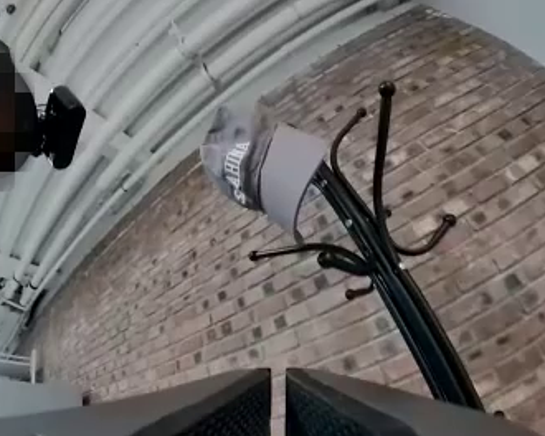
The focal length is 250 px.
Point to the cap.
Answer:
(256,165)

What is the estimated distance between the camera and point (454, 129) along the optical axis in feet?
2.277

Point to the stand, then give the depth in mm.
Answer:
[415, 308], 308 mm

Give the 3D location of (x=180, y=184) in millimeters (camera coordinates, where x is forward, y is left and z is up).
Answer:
(1367, 516, 195)

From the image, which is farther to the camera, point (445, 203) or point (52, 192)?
point (52, 192)

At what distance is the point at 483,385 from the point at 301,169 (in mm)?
635

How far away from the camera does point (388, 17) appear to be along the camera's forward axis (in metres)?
1.130

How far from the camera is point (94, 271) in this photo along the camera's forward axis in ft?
5.134

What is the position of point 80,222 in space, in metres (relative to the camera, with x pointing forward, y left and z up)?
(1.519, 1.351, -0.008)

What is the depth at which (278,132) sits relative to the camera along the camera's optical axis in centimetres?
32.1

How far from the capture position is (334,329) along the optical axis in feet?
2.093

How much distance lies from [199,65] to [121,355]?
1.515 metres

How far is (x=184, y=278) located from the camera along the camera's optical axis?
1.032 meters

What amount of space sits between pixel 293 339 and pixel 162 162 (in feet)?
4.171

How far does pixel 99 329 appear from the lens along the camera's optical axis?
1.258 metres

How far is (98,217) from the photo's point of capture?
1517mm

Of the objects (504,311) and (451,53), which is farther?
(451,53)

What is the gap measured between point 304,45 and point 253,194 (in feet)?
3.916

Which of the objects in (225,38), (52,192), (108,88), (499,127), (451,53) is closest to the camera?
(499,127)
